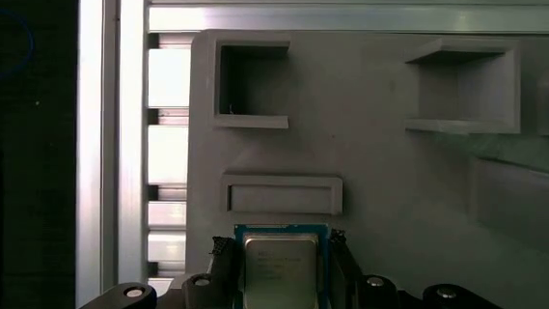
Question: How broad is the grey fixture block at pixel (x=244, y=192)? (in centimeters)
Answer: 1.8 cm

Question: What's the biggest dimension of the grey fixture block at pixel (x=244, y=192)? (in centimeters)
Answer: 5.7 cm

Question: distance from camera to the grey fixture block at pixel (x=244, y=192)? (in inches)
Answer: 7.1 in

